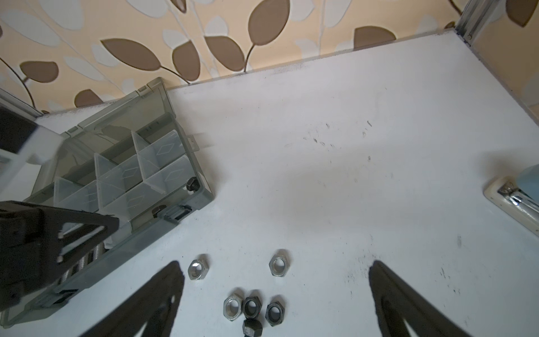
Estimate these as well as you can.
Tell the distance of the fingers tips to the black screw at (252, 326).
roughly 18.4 cm
What move in the gripper's own frame would carry the fingertips to the silver nut at (232, 307)?
left: 5.4 cm; down: 17.5 cm; forward: 7.9 cm
